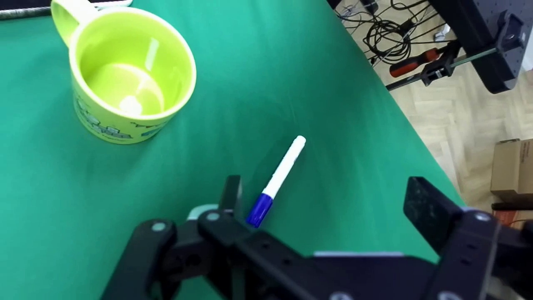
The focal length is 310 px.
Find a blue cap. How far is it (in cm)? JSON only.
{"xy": [263, 203], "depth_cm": 34.0}
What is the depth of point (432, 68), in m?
0.497
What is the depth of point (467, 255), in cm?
8.7
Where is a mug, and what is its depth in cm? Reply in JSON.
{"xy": [130, 54], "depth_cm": 28.1}
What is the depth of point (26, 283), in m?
0.239
